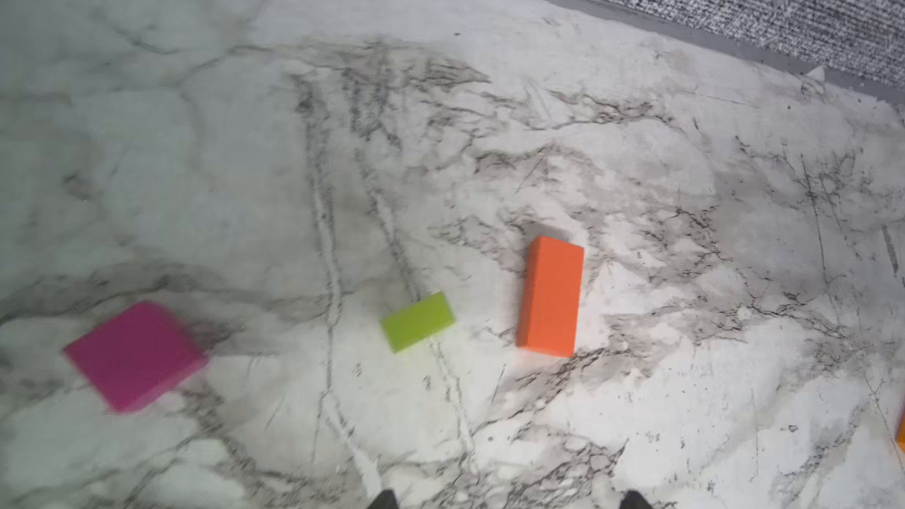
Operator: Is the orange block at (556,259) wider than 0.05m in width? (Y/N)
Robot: N.
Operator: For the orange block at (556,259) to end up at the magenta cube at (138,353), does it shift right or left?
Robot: Left.
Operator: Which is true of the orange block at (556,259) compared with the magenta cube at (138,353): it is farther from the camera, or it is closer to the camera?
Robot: Farther.
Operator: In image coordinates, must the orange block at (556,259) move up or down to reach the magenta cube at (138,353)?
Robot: Down.
